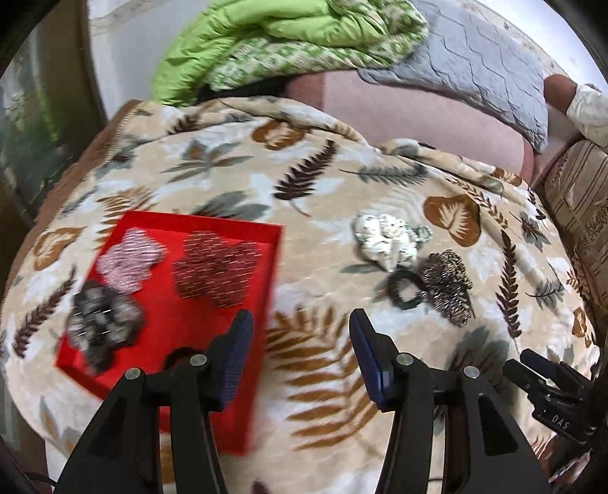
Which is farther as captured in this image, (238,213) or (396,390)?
(238,213)

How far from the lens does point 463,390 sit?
0.172 ft

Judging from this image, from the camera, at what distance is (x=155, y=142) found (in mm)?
401

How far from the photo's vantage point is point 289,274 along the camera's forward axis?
265 millimetres

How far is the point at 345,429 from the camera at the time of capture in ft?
0.54

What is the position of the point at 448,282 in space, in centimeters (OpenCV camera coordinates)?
(17.5, 3.5, 23.9)

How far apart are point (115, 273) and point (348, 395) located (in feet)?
0.94

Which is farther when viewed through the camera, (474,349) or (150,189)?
(150,189)

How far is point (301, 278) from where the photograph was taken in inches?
10.30

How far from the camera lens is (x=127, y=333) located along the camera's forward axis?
17.1 centimetres

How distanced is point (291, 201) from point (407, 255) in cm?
18.1

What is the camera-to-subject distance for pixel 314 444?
0.512 ft

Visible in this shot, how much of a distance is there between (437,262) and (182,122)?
21.45 inches

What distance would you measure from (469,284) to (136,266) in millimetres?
396

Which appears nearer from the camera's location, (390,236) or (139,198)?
(390,236)

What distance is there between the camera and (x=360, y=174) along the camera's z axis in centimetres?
39.4

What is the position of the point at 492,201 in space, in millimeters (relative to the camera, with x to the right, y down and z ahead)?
(446, -121, 402)

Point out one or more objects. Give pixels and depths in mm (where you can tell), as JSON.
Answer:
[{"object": "black hair tie", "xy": [178, 355]}, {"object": "red tray", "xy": [262, 342], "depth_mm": 212}, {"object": "leaf-print blanket", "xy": [323, 212], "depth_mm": 329}]
